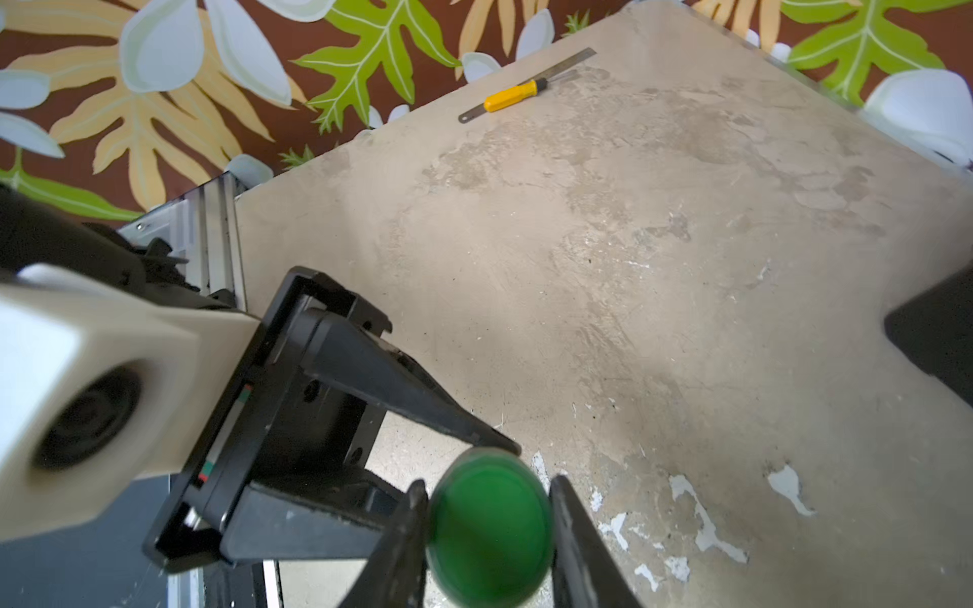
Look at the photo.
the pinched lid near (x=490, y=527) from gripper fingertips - 0.011 m
